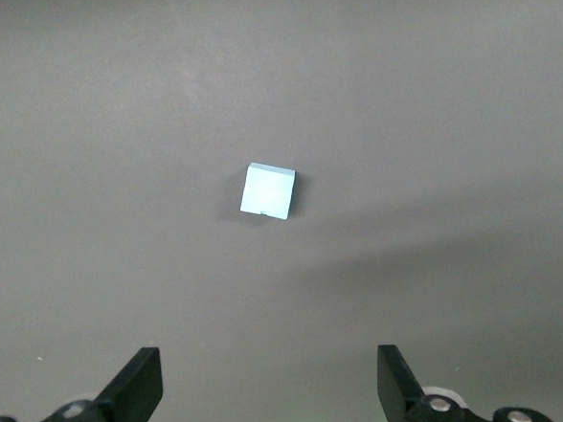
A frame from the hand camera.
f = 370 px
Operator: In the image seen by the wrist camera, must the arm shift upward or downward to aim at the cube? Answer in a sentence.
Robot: Move the hand up.
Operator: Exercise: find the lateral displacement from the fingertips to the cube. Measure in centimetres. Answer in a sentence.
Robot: It comes to 2.3 cm to the left.
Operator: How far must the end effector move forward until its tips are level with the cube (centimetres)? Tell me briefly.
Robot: Something like 32.0 cm.
